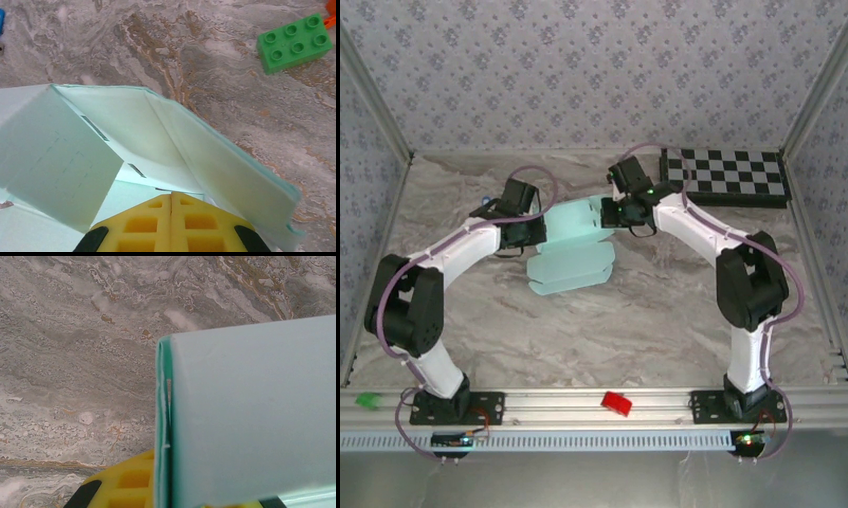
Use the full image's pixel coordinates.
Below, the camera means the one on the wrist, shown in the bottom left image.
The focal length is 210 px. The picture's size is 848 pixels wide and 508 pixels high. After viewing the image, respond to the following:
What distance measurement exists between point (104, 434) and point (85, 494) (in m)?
0.11

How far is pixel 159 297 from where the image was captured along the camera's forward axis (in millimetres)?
180

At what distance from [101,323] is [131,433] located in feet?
0.31

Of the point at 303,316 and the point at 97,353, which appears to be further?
the point at 303,316

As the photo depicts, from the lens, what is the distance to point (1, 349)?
0.509 ft

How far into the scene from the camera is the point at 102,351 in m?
0.17

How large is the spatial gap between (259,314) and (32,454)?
0.754 ft

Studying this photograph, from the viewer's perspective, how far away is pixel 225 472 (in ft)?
0.22

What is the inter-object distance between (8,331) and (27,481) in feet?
0.38

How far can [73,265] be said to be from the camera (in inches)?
6.62

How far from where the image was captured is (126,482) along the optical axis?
0.07 meters

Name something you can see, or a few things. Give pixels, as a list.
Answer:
- paper box [252,414]

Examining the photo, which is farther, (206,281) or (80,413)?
(206,281)

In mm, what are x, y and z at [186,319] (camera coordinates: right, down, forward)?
(14, -56, 184)

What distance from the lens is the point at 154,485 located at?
61 mm

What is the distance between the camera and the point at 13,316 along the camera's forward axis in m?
0.16

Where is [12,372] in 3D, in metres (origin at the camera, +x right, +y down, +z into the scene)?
(-0.121, -0.007, 0.156)
